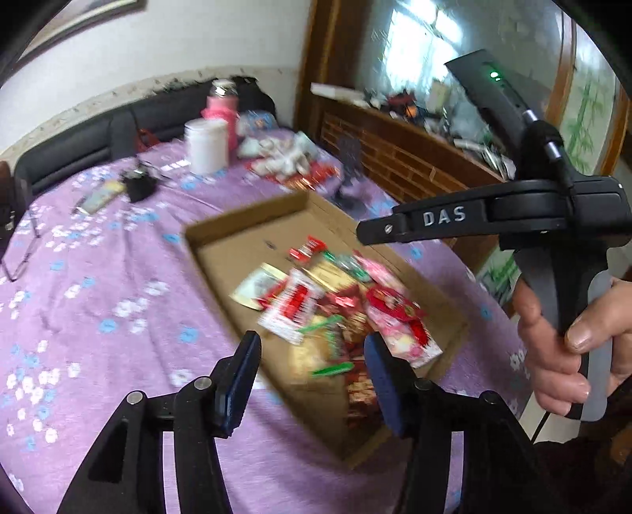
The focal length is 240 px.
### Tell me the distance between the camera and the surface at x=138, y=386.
168 millimeters.

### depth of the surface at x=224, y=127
392 millimeters.

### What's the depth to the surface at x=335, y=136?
1187 millimeters.

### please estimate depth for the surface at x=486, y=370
224 millimeters.

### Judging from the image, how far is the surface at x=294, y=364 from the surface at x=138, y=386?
157 millimeters.

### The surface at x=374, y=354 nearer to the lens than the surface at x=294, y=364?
Yes.

